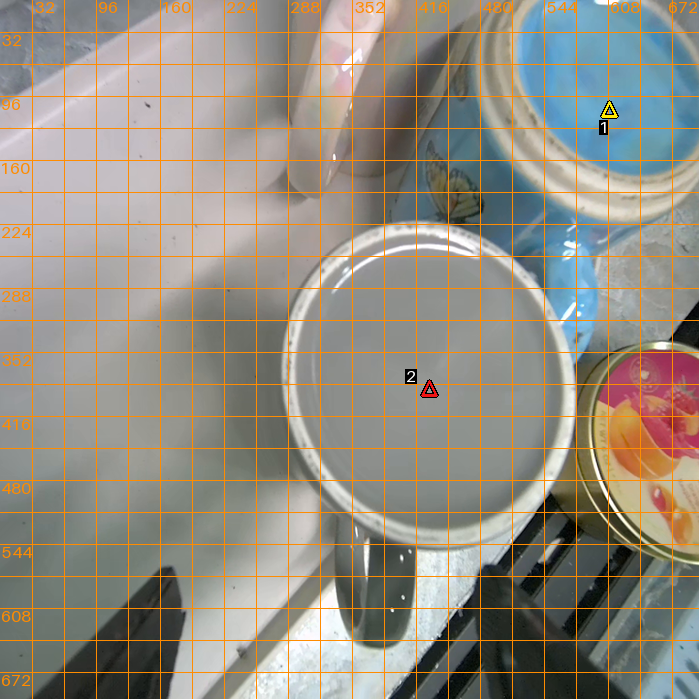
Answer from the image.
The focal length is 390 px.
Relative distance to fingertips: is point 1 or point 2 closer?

Point 2

